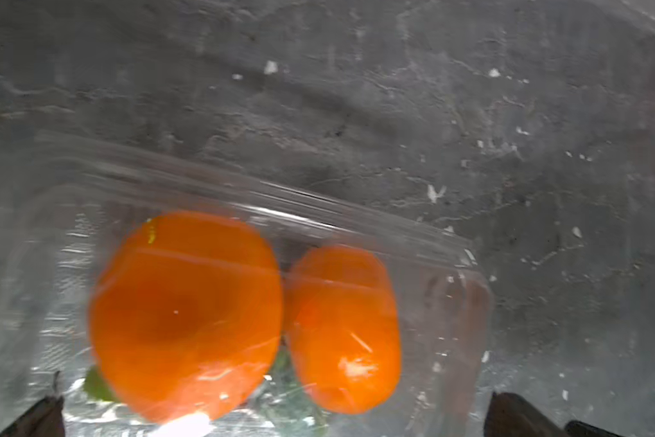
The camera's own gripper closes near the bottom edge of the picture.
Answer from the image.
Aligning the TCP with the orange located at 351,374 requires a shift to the right.
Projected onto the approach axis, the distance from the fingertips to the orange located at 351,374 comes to 0.055 m.
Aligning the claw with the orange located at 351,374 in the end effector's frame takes 0.028 m right and 0.047 m down.
